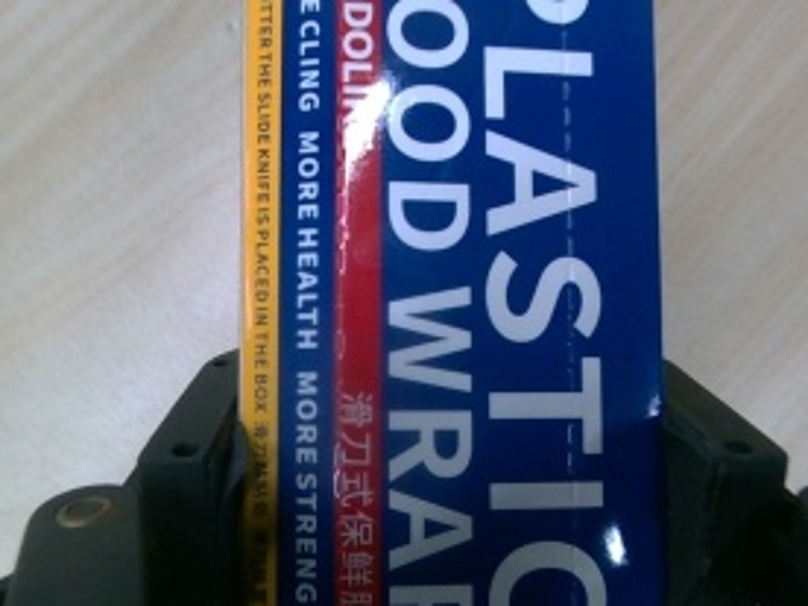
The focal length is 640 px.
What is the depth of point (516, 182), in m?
0.065
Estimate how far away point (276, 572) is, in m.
0.067
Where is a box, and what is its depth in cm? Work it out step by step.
Position in the image: (452, 387)
Edges: (244, 351), (660, 351)
Apparent size = 660 − 244 = 416 px
Real size ≈ 4.3 cm
Distance = focal length × real size ÷ apparent size = 640 × 4.3 ÷ 416 = 6.6 cm
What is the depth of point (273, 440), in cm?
6.6
